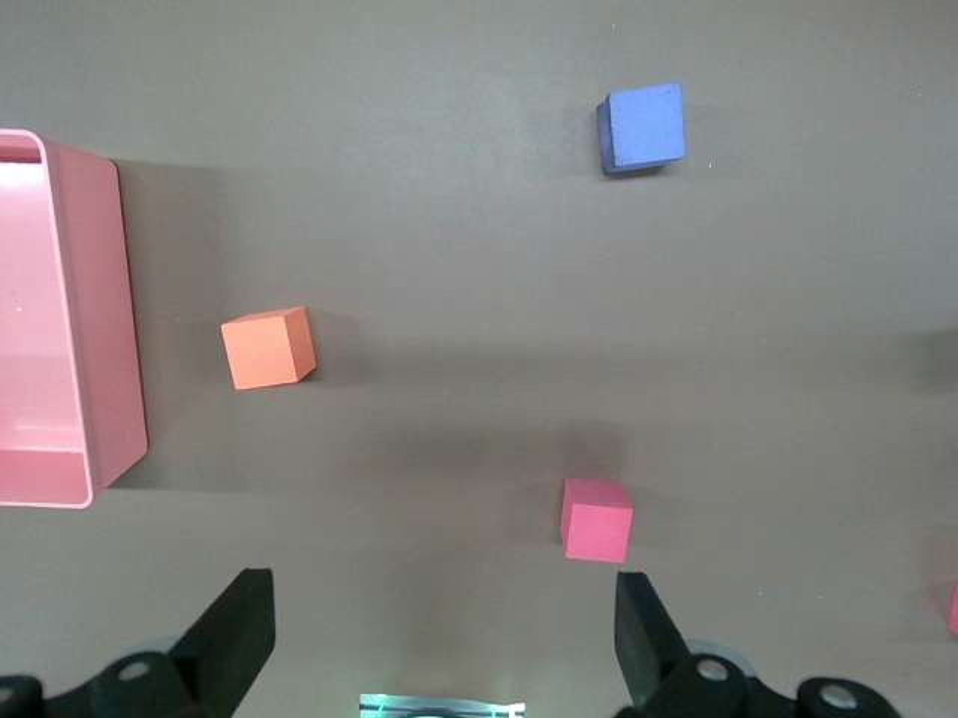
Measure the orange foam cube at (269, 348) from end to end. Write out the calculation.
Actual span ≈ 7.7 cm
Edges: (228, 357), (310, 340)
Span in the image = √((310 - 228)² + (357 - 340)²) = 84 px
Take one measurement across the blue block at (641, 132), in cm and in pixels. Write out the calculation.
Actual span ≈ 6.2 cm
Edges: (637, 89), (646, 168)
Span in the image = √((646 - 637)² + (168 - 89)²) = 80 px
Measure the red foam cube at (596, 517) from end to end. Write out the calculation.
Actual span ≈ 7.9 cm
Edges: (593, 560), (600, 481)
Span in the image = √((600 - 593)² + (560 - 481)²) = 79 px
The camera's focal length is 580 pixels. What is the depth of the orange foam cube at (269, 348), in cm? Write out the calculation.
Distance from the camera = focal length × actual span / span in the image = 580 × 7.7 / 84 = 53.2 cm
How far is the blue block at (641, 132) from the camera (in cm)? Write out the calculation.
Distance from the camera = focal length × actual span / span in the image = 580 × 6.2 / 80 = 45.0 cm
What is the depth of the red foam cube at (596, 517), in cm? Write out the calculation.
Distance from the camera = focal length × actual span / span in the image = 580 × 7.9 / 79 = 58.0 cm
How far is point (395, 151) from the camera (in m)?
0.537
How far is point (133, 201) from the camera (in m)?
0.553
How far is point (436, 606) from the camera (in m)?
0.655
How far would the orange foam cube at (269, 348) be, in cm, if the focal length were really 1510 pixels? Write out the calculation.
Distance from the camera = focal length × actual span / span in the image = 1510 × 7.7 / 84 = 138.4 cm
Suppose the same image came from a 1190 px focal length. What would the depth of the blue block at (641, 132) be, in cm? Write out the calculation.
Distance from the camera = focal length × actual span / span in the image = 1190 × 6.2 / 80 = 92.2 cm
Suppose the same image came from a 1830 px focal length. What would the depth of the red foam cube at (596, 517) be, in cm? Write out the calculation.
Distance from the camera = focal length × actual span / span in the image = 1830 × 7.9 / 79 = 183.0 cm
